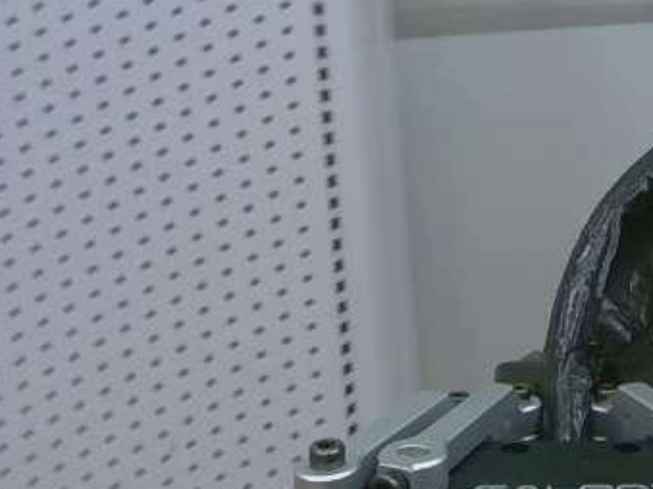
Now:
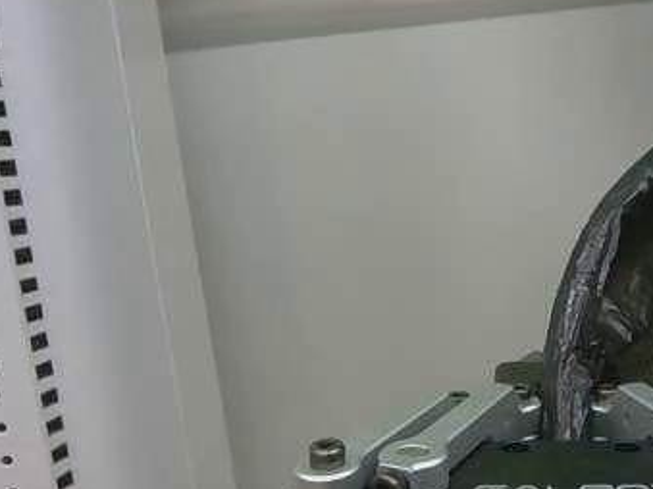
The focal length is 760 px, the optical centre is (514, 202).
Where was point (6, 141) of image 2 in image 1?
[324, 99]
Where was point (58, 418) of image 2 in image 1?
[342, 305]
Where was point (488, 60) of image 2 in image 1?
[648, 60]
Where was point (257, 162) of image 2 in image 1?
[441, 139]
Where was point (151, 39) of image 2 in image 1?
[389, 29]
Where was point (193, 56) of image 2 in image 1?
[396, 45]
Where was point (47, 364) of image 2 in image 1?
[337, 264]
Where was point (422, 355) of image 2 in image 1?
hidden
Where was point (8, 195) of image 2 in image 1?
[323, 138]
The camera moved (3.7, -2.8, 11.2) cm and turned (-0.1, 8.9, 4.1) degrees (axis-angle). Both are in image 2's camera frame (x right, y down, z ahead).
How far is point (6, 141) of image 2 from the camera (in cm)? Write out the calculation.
In image 1: (324, 99)
Lens distortion: small
Without the rotation = (324, 99) rotated by (0.1, -8.9, -4.1) degrees = (185, 111)
Shift in x = 185 - 6 = 179 px
Pixels from centre = 185 - 514 = -329 px
Depth = (focal length * move right - pixels from centre * move ahead) / shift = (760 * 3.7 - (-329) * 11.2) / 179 = (2812 - (-3684.8)) / 179 = 6496.8 / 179 = 36.3 cm
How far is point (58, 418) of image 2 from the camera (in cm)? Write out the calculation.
In image 1: (342, 305)
Lens distortion: small
Without the rotation = (342, 305) rotated by (0.1, -8.9, -4.1) degrees = (221, 326)
Shift in x = 221 - 58 = 163 px
Pixels from centre = 221 - 514 = -293 px
Depth = (focal length * move right - pixels from centre * move ahead) / shift = (760 * 3.7 - (-293) * 11.2) / 163 = (2812 - (-3281.6)) / 163 = 6093.6 / 163 = 37.4 cm
